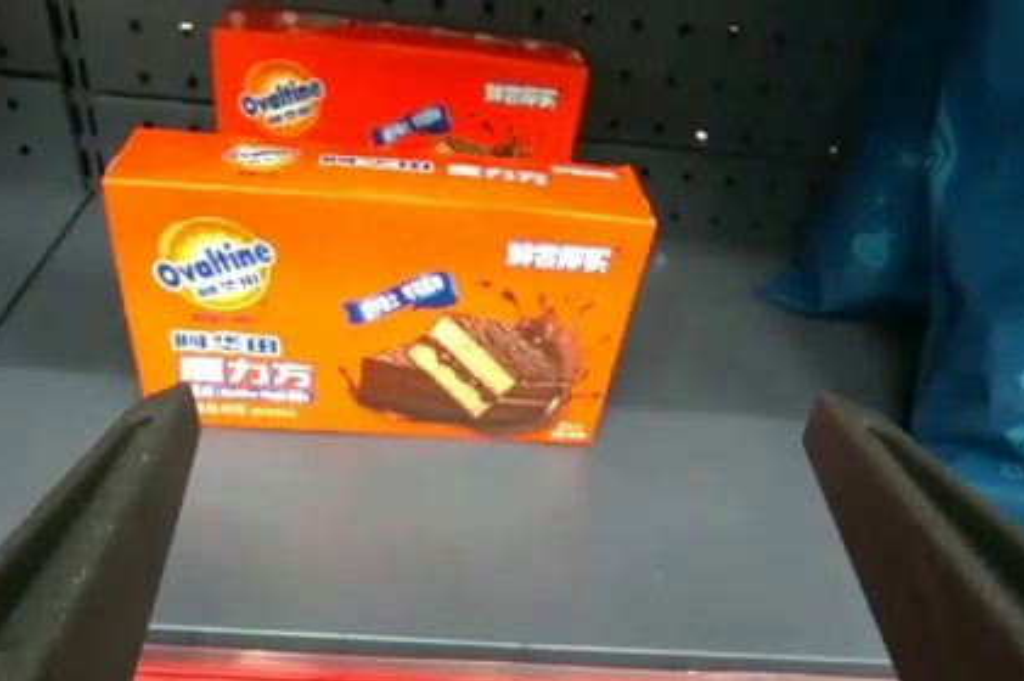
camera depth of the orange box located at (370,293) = 26.9 cm.
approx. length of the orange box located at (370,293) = 17.2 cm.
